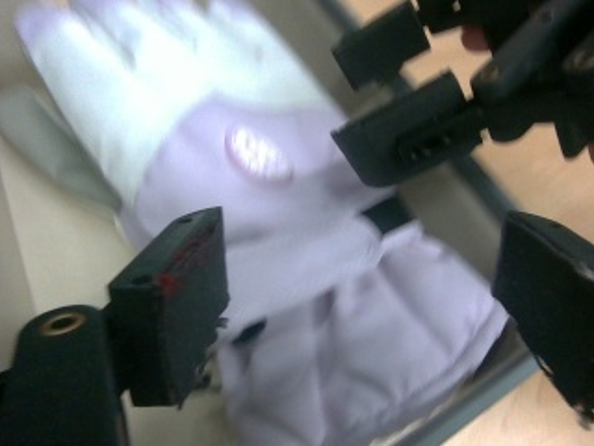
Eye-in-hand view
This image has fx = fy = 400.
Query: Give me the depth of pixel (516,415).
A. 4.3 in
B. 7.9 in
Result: B.
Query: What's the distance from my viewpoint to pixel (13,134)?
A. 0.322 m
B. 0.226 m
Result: B.
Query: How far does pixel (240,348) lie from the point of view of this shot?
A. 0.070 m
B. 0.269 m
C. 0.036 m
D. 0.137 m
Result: D.
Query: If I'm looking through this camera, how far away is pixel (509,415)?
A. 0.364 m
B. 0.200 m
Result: B.
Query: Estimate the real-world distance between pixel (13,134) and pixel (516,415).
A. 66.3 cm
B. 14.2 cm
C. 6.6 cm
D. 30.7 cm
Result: D.
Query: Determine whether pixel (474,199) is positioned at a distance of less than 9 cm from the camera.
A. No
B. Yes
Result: A.
